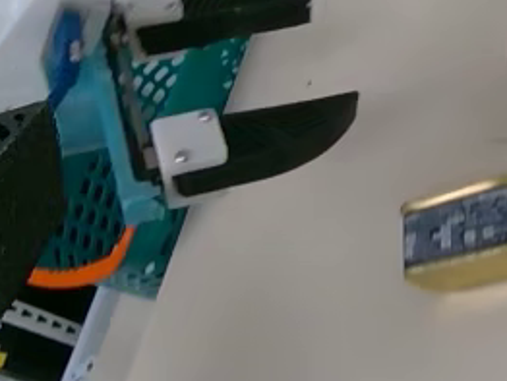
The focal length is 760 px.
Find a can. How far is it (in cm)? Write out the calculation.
Location: (477, 233)
Edge pixels: (469, 187), (483, 286)
Apparent size = √((483 − 469)² + (286 − 187)²) = 100 px
Physical size ≈ 6.8 cm
Depth = focal length × physical size ÷ apparent size = 760 × 6.8 ÷ 100 = 51.7 cm
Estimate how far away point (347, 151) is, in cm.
67.9
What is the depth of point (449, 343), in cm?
51.5
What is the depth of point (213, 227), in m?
0.753
